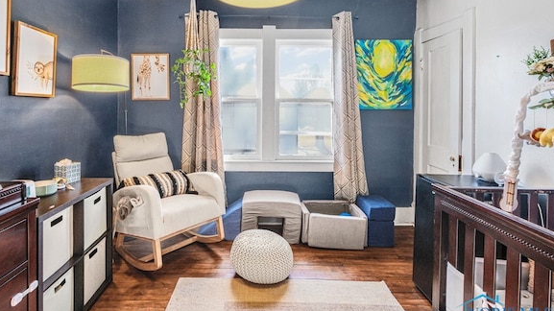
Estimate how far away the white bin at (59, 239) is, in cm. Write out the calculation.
Edges: (72, 206), (43, 281)
Real size ≈ 42.3 cm
Apparent size = √((72 - 43)² + (281 - 206)²) = 80 px
Focal length ≈ 300 px
Depth = focal length · real size / apparent size = 300 · 42.3 / 80 = 158.6 cm
